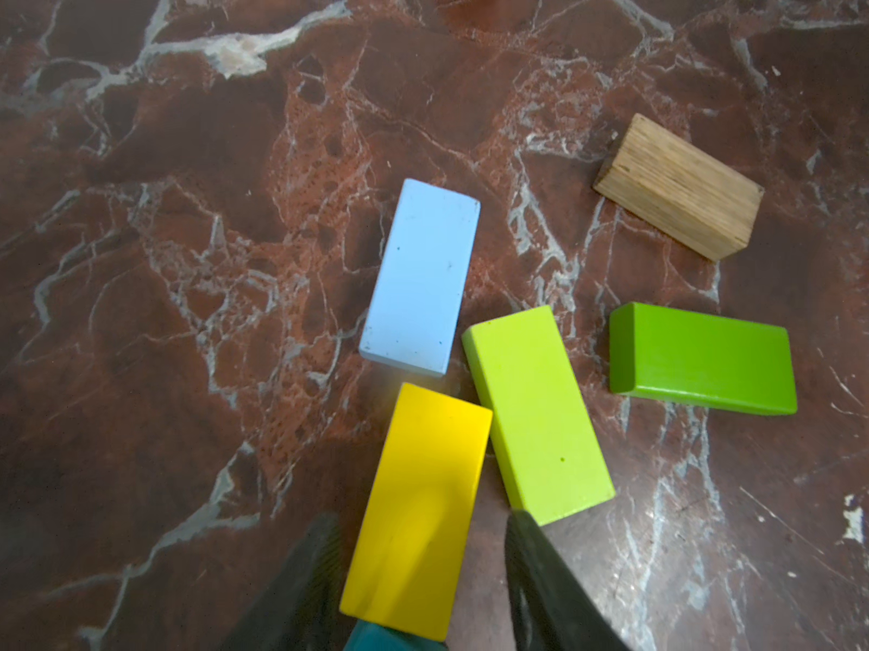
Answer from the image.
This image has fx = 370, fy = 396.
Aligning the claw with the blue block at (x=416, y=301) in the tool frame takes 0.002 m to the left and 0.039 m up.
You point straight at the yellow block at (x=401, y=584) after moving 0.006 m to the left and 0.021 m down.
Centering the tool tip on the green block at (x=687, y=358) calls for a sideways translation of 0.093 m to the right.
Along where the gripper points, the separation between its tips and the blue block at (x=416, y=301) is 0.049 m.
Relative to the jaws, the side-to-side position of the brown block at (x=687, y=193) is 0.104 m to the right.
